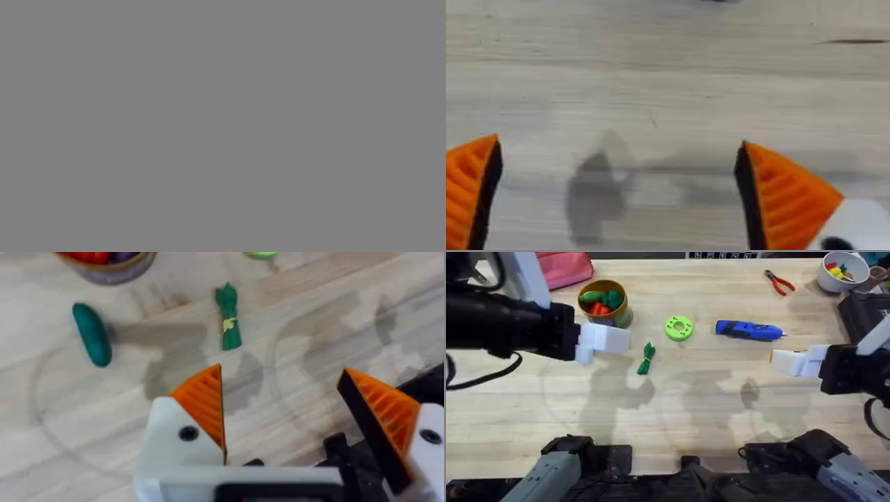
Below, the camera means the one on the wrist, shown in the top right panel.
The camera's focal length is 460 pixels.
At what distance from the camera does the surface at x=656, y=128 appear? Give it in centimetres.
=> 40 centimetres
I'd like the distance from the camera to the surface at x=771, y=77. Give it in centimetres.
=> 41 centimetres
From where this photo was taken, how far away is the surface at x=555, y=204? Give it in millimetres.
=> 387 millimetres
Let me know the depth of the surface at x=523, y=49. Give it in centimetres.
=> 40 centimetres
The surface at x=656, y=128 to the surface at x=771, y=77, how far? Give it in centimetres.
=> 11 centimetres
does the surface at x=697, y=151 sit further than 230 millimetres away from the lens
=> Yep
